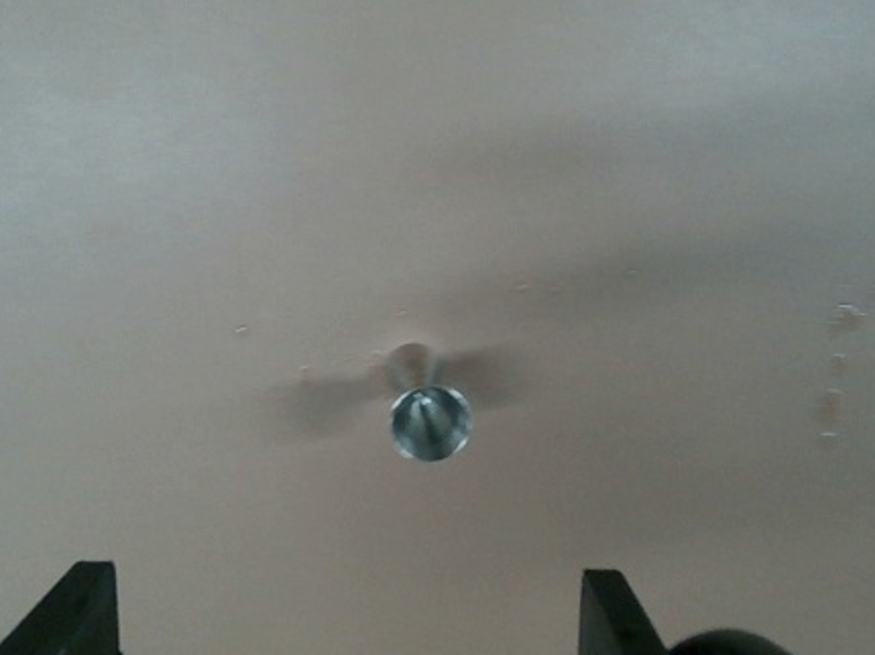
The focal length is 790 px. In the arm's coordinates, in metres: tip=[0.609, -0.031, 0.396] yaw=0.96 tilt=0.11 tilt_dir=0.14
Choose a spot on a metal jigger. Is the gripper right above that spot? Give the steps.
Metal jigger: pixel (430, 413)
Spot straight below the gripper: (340, 302)
Error right in the image ≈ 0.051 m
Error up in the image ≈ -0.052 m
Image right, in the arm's axes = (cos(yaw), sin(yaw)) = (cos(0.96), sin(0.96)) = (0.574, 0.819)
Image up, in the arm's axes = (-sin(yaw), cos(yaw)) = (-0.819, 0.574)
Move = error right × image right + error up × image up = 0.051 × (0.574, 0.819) + (-0.052) × (-0.819, 0.574) = (0.072, 0.012) m
Target = tip + move = (0.609, -0.031) + (0.072, 0.012) = (0.681, -0.019) m
Distance to move = √(0.072² + 0.012²) = 0.073 m
Lined up (within 0.02 m)? 0.073 ≥ 0.02, so no
